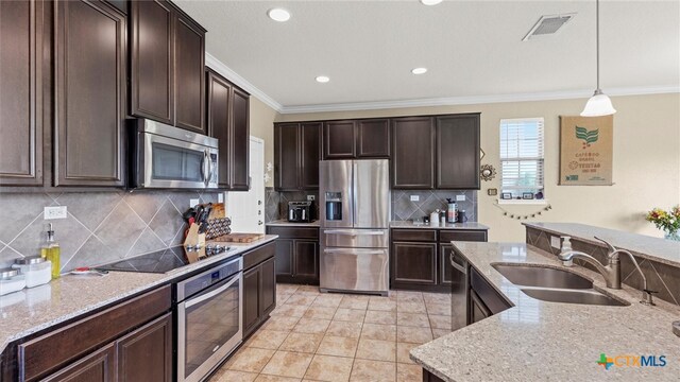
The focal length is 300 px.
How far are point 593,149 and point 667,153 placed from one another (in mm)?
886

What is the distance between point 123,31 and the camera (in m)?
1.72

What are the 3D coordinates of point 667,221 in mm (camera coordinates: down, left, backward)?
(372, -4030, -3688)

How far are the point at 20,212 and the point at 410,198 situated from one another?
403 cm

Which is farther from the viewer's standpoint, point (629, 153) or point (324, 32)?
point (629, 153)

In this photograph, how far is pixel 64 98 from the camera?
140 cm

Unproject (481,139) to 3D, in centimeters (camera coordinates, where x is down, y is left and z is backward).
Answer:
(-75, -207, -438)

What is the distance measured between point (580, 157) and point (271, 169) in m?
4.35

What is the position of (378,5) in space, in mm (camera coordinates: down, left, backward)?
(-1363, -285, -2205)

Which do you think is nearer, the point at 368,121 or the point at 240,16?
the point at 240,16

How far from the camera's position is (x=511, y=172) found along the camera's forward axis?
171 inches

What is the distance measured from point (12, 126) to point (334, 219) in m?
3.10

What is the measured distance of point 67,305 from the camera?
124 centimetres

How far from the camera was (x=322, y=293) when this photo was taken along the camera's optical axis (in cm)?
398

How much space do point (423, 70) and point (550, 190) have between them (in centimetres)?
256

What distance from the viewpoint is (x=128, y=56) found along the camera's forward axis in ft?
5.72

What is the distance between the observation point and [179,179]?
202cm

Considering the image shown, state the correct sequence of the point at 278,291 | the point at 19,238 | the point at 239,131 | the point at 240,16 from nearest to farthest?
1. the point at 19,238
2. the point at 240,16
3. the point at 239,131
4. the point at 278,291

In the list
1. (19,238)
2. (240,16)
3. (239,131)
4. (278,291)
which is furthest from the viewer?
(278,291)

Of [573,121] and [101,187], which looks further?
[573,121]

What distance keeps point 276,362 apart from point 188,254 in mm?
1088

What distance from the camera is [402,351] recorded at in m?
2.51

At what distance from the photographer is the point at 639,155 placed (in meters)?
4.01
